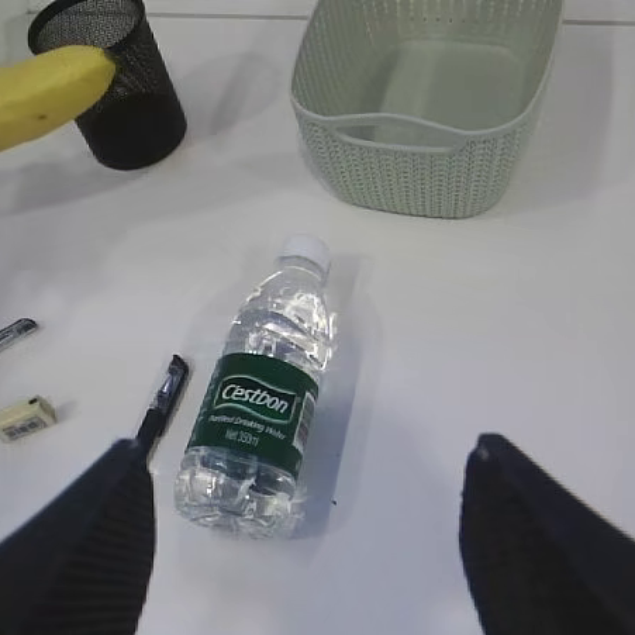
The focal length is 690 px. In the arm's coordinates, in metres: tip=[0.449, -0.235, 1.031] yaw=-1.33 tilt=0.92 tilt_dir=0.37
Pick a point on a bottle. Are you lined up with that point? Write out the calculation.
Bottle: pixel (261, 404)
Going straight down, the gripper lands at: (380, 599)
Gap right in the picture ≈ -0.052 m
Gap up in the picture ≈ 0.087 m
Picture right, in the arm's axes = (cos(yaw), sin(yaw)) = (cos(-1.33), sin(-1.33)) = (0.238, -0.971)
Picture up, in the arm's axes = (-sin(yaw), cos(yaw)) = (0.971, 0.238)
Move = gap right × picture right + gap up × picture up = -0.052 × (0.238, -0.971) + 0.087 × (0.971, 0.238) = (0.072, 0.071) m
Target = tip + move = (0.449, -0.235) + (0.072, 0.071) = (0.521, -0.164) m
Length of the move = √(0.072² + 0.071²) = 0.101 m
Lined up (within 0.02 m)? 0.101 ≥ 0.02, so no
